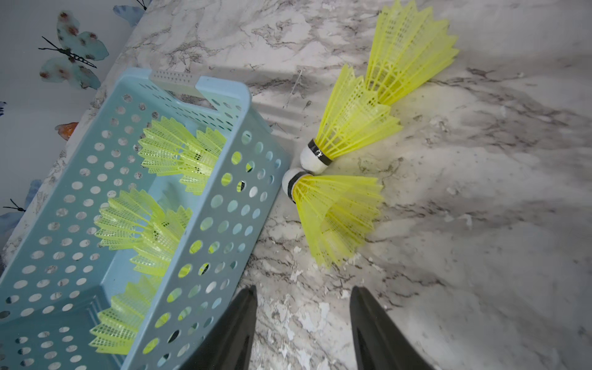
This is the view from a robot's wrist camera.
Looking through the back of a transparency of this image, is the neon yellow shuttlecock @ (412, 51) on the left or right of the near-end shuttlecock @ (175, 153)? Return JSON.
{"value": "left"}
Sliding the neon yellow shuttlecock @ (412, 51) straight sideways in the image until it meets the near-end shuttlecock @ (175, 153), which direction would it travel: left or right? Return JSON.
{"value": "left"}
Would turning the camera to the left make the light blue storage box @ (62, 278) drift toward the edge of the frame? Return JSON.
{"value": "no"}
If the near-end shuttlecock @ (175, 153) were put where the neon yellow shuttlecock @ (412, 51) is and the neon yellow shuttlecock @ (412, 51) where the near-end shuttlecock @ (175, 153) is, would the neon yellow shuttlecock @ (412, 51) be moving away from the camera? Return JSON.
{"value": "yes"}
Suppose you skip the neon yellow shuttlecock @ (412, 51) except when it is farther from the camera than the near-end shuttlecock @ (175, 153). Do you skip the neon yellow shuttlecock @ (412, 51)? Return JSON.
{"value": "yes"}
Sweeping upward from the bottom border of the picture, would the neon yellow shuttlecock @ (412, 51) be reached after the near-end shuttlecock @ (175, 153)? Return JSON.
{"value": "yes"}
